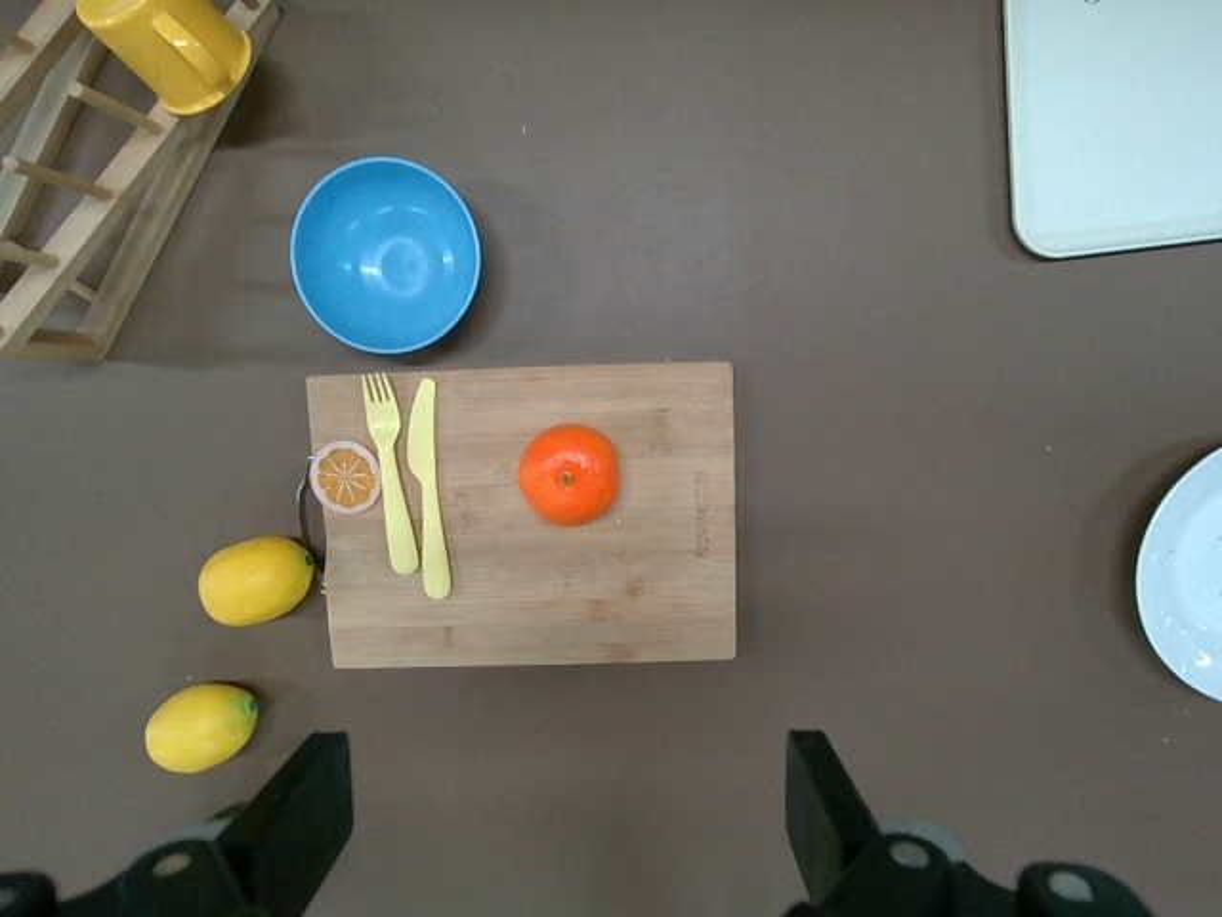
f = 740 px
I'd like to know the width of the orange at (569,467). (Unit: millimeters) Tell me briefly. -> A grasp on the orange at (569,467) requires a jaw opening of about 73 millimeters.
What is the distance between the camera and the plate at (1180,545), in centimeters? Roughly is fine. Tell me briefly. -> The distance between the lens and the plate at (1180,545) is 58 centimeters.
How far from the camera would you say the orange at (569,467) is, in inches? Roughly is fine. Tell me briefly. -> From the lens, the orange at (569,467) is about 21 inches away.
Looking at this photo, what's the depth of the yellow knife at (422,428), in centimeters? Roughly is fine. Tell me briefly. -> The yellow knife at (422,428) has a depth from the camera of 57 centimeters.
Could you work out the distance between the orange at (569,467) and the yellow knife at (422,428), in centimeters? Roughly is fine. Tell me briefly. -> The Euclidean distance from the orange at (569,467) to the yellow knife at (422,428) measures 13 centimeters.
